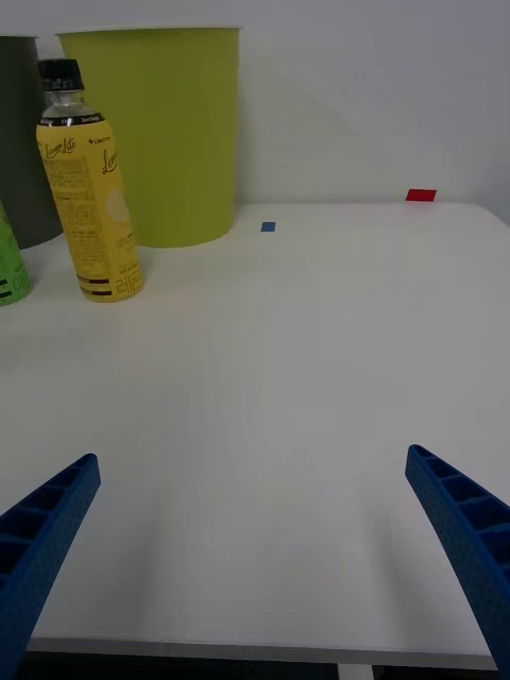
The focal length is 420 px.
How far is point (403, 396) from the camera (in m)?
0.304
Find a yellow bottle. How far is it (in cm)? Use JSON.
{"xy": [79, 154], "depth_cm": 34.2}
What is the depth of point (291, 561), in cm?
21.0
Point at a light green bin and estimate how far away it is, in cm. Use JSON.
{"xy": [172, 114], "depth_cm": 44.4}
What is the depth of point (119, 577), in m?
0.205
